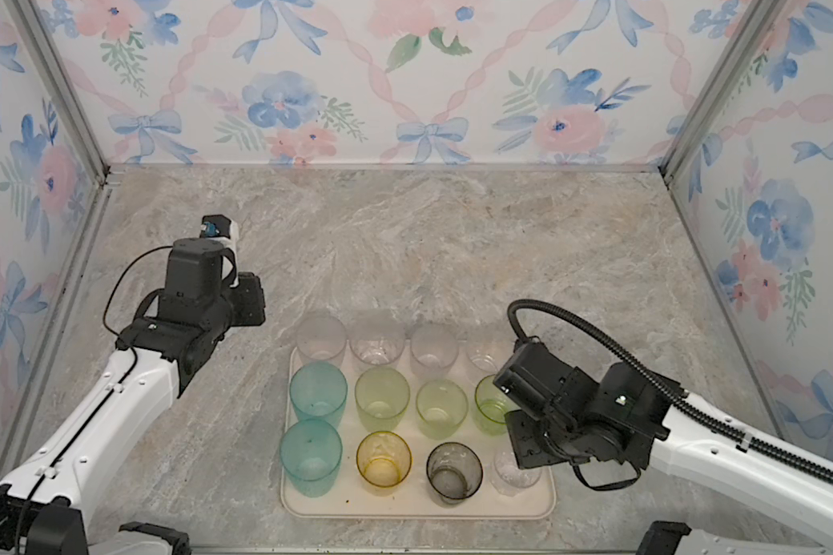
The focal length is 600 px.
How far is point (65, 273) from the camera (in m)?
1.135
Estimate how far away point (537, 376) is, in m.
0.602
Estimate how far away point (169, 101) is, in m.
1.159
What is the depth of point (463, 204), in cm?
119.8
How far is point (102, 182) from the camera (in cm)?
125.6
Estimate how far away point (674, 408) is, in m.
0.517
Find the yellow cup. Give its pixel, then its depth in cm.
(384, 461), 85.7 cm
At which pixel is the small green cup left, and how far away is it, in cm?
(440, 408), 90.5 cm
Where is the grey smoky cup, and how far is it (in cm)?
(454, 473), 84.5 cm
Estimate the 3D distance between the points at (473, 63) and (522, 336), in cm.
58.8
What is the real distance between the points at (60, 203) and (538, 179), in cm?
95.6
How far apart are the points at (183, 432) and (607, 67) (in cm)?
97.2
